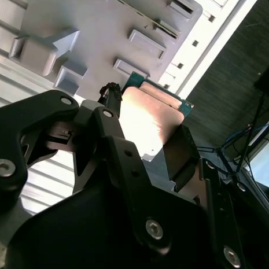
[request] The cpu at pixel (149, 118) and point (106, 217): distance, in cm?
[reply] 9.0cm
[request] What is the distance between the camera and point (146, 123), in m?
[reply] 0.152m
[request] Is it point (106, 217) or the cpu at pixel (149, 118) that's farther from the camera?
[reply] the cpu at pixel (149, 118)
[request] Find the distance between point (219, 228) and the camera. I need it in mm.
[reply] 79mm
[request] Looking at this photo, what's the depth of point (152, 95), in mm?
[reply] 143mm
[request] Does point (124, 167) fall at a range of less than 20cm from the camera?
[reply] yes
